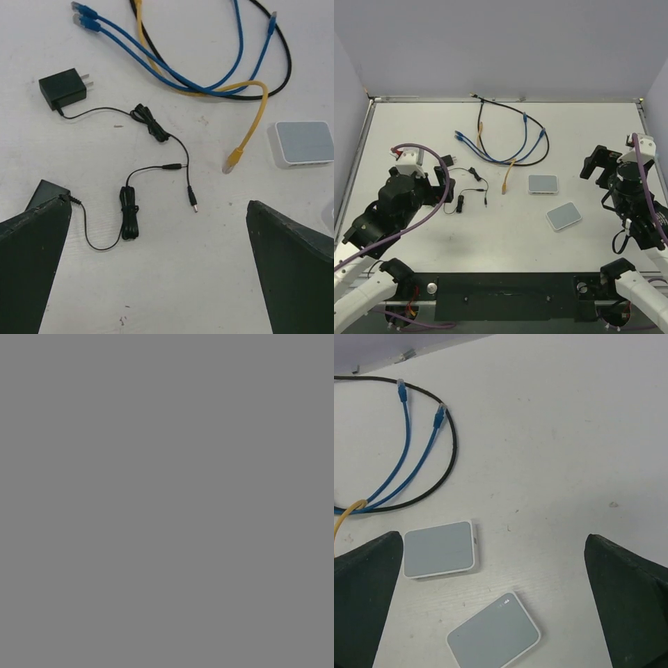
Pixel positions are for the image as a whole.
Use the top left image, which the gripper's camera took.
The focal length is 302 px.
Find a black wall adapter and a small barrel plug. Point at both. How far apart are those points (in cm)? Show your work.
Black wall adapter: at (63, 88), depth ≈ 37.3 cm
Small barrel plug: at (193, 202), depth ≈ 39.7 cm
Difference in the image plane ≈ 21.8 cm
Depth difference = 39.7 − 37.3 = 2.4 cm
Distance = √(difference in the image plane² + depth difference²) = √(21.8² + 2.4²) = 21.9 cm
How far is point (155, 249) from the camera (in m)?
0.369
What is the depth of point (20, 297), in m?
0.103
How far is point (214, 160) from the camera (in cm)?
43.0
